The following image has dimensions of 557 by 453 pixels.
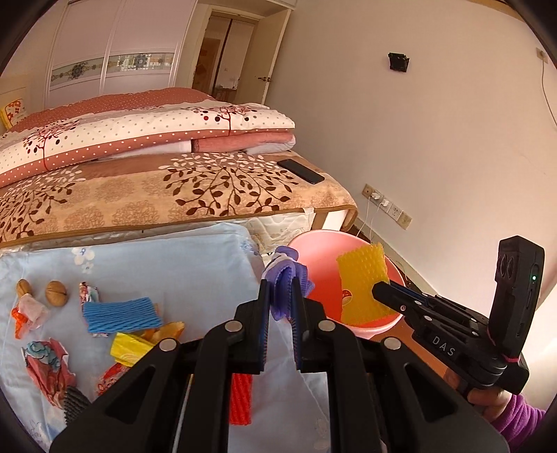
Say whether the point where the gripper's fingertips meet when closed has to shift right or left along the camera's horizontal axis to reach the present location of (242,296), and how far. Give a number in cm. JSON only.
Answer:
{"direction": "left", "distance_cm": 5.0}

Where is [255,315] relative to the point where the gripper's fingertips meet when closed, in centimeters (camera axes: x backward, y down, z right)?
(4.2, 0.3, -1.0)

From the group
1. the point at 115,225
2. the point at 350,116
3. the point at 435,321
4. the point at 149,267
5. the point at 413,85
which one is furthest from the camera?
the point at 350,116

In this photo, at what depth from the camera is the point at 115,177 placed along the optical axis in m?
0.402

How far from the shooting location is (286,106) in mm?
2039

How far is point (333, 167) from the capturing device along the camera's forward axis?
1660 mm

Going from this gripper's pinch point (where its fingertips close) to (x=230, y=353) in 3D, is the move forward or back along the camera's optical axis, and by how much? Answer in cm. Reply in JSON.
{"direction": "back", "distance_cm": 6.2}

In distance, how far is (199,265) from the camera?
0.994 ft

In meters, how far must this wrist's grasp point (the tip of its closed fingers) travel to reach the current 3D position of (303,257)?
0.271

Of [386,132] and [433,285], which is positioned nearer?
[433,285]

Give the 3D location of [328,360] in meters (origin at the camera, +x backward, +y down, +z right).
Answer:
(-0.065, 0.046, 0.017)

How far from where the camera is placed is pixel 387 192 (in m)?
1.286

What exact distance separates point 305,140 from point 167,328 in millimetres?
1977

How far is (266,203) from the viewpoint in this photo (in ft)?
1.683

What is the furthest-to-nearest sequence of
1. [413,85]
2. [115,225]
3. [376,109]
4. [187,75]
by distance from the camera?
1. [187,75]
2. [376,109]
3. [413,85]
4. [115,225]

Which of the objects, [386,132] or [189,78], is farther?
[189,78]

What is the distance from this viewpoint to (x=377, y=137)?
4.156 feet

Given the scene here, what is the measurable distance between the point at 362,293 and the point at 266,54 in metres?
2.938

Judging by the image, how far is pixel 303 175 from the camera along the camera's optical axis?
646 mm

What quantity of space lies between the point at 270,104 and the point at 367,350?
2682 millimetres

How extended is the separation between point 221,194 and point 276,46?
250.5 centimetres

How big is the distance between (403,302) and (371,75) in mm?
1650

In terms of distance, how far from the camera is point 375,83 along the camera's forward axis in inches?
45.24

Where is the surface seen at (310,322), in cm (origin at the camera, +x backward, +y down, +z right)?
(-8.1, 3.8, 1.3)

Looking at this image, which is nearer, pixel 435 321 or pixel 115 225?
pixel 435 321

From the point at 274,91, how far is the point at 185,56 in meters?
1.254

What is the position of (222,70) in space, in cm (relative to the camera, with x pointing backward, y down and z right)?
(-262.2, -251.2, -89.6)
